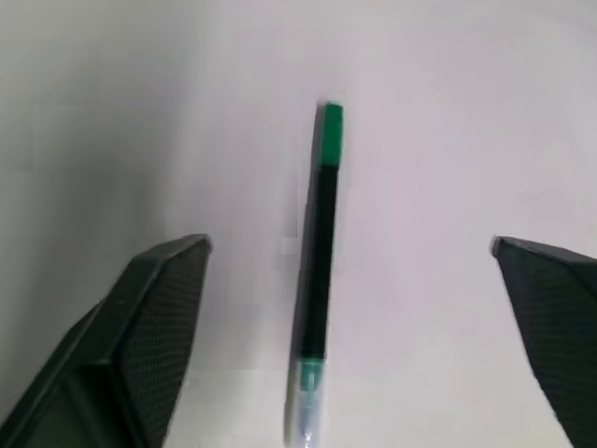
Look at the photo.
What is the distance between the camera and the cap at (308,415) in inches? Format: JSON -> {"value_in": 5.6}
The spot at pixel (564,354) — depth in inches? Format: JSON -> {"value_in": 3.0}
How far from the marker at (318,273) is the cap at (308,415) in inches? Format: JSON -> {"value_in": 2.1}
